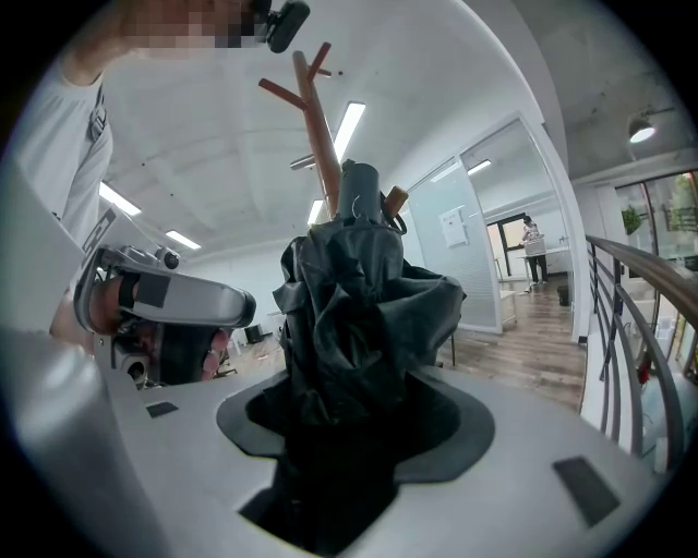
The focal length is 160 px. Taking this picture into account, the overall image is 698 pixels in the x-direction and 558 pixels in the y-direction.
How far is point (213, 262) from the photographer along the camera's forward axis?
174.43 inches

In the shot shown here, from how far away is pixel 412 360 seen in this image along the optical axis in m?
0.080

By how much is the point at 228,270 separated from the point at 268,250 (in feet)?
4.966

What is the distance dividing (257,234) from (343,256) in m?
5.814

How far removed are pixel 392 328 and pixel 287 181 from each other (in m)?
4.411

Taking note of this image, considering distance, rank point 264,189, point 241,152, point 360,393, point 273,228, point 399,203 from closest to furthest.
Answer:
point 360,393
point 399,203
point 241,152
point 264,189
point 273,228

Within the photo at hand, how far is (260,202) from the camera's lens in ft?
12.548

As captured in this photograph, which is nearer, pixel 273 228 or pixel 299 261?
pixel 299 261

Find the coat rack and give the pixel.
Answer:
(320, 120)

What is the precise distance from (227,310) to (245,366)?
3961mm

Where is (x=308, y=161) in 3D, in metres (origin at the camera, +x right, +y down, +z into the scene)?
(-0.079, -0.211, 0.249)

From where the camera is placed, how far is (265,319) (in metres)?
4.881

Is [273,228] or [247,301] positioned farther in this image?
[273,228]

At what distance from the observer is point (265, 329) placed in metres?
4.850

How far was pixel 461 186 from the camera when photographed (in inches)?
70.42

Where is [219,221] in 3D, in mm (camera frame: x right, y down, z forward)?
(-3993, -1780, 3989)

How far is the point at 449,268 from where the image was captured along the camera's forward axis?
2346mm

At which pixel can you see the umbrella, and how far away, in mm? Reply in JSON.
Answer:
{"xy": [350, 317], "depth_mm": 82}

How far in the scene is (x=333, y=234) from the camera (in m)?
0.089
